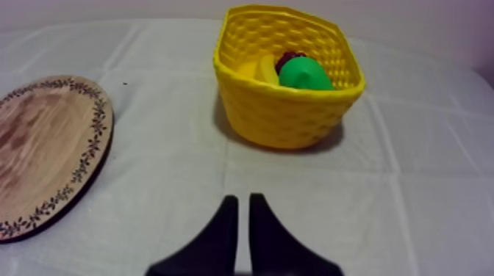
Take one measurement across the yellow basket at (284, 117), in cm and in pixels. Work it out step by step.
Actual span ≈ 16.2 cm
Edges: (214, 58), (356, 100)
Apparent span = √((356 - 214)² + (100 - 58)²) = 148 px
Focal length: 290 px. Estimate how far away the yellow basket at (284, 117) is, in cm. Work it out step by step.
Depth = focal length · actual span / apparent span = 290 · 16.2 / 148 = 31.7 cm
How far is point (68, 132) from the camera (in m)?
0.339
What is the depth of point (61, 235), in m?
0.247
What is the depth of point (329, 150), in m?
0.373
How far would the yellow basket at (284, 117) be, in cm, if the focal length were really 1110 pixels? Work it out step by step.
Depth = focal length · actual span / apparent span = 1110 · 16.2 / 148 = 121.5 cm
